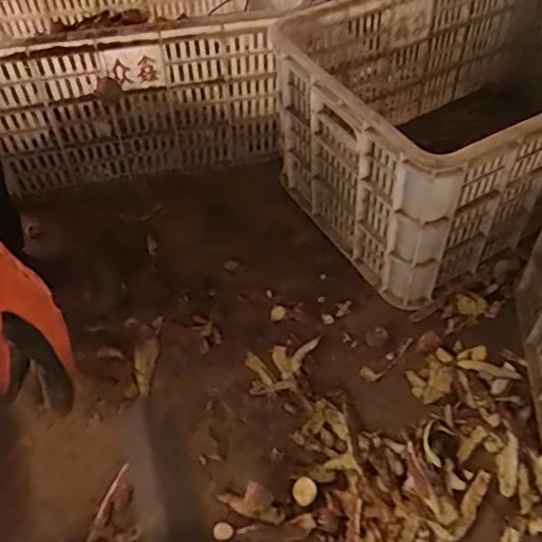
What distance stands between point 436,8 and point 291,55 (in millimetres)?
361

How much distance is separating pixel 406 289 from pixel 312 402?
20.3 centimetres

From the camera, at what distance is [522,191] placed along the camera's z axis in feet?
2.574

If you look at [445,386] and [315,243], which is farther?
[315,243]

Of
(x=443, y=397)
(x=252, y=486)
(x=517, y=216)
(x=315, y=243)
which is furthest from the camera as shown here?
(x=315, y=243)

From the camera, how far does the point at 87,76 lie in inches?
33.84

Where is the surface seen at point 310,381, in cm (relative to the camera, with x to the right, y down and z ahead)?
(5.1, 14.2, 78.2)

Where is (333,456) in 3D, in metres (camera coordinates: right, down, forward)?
(0.074, 0.217, 0.716)

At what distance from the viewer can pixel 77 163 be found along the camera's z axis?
973 millimetres

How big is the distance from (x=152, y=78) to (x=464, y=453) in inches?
26.01

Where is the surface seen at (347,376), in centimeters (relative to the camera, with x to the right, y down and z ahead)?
(9.9, 13.7, 78.6)

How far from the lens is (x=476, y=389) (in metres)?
0.760

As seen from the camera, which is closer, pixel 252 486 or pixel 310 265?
pixel 252 486

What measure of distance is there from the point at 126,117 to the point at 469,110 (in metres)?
0.611

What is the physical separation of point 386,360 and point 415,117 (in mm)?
539

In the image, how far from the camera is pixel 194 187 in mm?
1013

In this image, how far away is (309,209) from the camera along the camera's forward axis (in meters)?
0.977

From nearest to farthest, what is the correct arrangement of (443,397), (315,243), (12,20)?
(443,397) → (315,243) → (12,20)

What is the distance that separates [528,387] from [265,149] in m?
0.565

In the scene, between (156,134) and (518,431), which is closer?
(518,431)

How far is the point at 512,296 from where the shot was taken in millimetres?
859

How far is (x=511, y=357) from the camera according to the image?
2.601ft

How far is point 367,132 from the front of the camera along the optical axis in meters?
0.706
